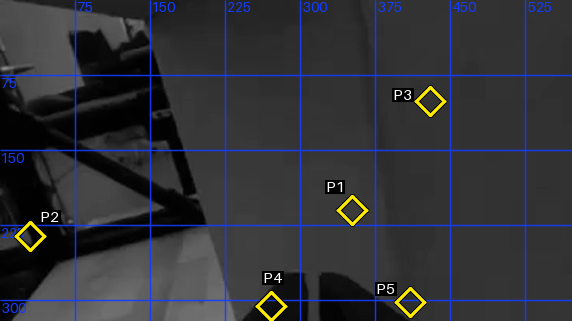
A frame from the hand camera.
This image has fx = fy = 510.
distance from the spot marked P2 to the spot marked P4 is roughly 781mm
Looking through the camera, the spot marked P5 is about 165mm away.
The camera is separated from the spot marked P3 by 157mm.
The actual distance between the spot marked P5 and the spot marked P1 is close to 36mm.
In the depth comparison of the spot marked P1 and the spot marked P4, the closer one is the spot marked P4.
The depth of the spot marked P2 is 754mm.
